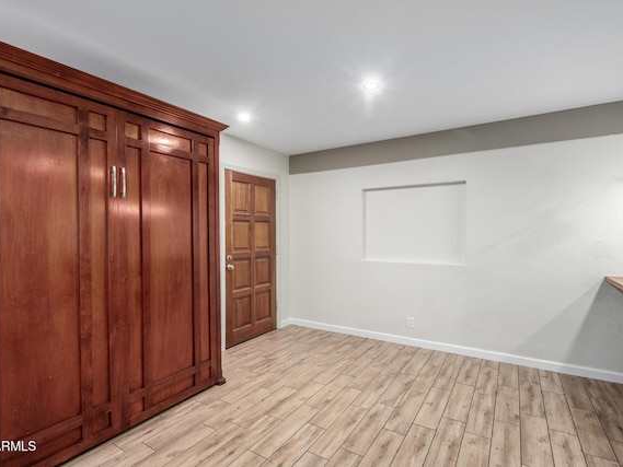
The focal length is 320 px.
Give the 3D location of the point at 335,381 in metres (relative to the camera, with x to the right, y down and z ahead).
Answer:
(0.22, 1.38, 2.95)

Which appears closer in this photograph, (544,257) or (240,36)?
(240,36)

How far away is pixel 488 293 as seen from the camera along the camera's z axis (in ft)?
11.2

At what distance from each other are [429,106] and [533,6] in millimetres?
1306

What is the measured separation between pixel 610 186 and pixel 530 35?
1919mm

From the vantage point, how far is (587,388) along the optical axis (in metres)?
2.78

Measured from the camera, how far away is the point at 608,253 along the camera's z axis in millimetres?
2921

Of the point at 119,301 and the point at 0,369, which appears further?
the point at 119,301

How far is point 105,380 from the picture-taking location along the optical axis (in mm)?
2072

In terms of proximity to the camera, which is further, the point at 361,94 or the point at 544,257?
the point at 544,257

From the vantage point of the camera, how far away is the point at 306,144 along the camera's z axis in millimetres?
4222

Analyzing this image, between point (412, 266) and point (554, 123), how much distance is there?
2.02 m

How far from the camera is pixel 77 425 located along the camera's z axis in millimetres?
1922

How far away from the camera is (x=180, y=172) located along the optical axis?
8.24 ft

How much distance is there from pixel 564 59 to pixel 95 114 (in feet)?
10.2

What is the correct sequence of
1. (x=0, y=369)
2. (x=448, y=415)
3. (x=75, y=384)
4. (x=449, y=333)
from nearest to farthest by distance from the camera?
(x=0, y=369)
(x=75, y=384)
(x=448, y=415)
(x=449, y=333)

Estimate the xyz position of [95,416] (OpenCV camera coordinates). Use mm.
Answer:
(-1377, 1166, 2012)

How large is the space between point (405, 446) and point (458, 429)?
0.46 meters

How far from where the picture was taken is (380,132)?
3738 millimetres

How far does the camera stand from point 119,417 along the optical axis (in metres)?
2.13

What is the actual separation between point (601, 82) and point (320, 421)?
132 inches

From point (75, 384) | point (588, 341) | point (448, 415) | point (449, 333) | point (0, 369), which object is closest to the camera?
point (0, 369)

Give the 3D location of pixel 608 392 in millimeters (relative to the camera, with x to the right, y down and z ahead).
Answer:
(2516, 1346, 2712)
